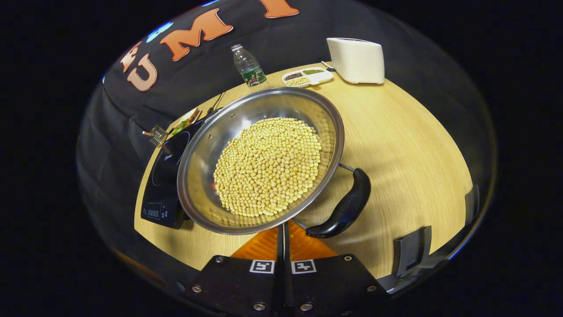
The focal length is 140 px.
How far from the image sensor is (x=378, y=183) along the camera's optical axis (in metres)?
0.146

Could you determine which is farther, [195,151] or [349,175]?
[195,151]

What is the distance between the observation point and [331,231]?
9.7cm

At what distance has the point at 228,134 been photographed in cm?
25.4

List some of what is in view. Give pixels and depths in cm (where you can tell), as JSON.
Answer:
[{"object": "induction cooktop", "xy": [169, 176], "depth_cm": 24.2}, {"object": "handle", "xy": [345, 207]}, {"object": "rounded white toaster", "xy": [356, 59]}, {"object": "table", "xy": [396, 145], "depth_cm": 16.2}, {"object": "clear plastic bottle", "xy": [247, 68]}, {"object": "pot", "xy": [260, 159]}]

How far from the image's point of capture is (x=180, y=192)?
6.48 inches

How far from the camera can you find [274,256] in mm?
76

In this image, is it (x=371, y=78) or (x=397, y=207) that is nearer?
(x=397, y=207)

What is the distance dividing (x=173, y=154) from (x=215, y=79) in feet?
1.742

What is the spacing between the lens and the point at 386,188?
5.42 inches

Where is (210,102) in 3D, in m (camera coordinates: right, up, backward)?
(-0.343, 0.323, -0.559)

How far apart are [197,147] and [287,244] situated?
0.234 metres

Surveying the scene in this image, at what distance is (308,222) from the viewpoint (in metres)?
0.154

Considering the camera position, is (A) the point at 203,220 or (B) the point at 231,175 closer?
(A) the point at 203,220

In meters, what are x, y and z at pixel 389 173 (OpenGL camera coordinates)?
(0.143, -0.017, -0.146)

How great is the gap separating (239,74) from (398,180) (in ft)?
2.499

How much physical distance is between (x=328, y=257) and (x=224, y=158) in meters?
0.229

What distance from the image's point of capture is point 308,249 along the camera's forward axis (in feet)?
0.275
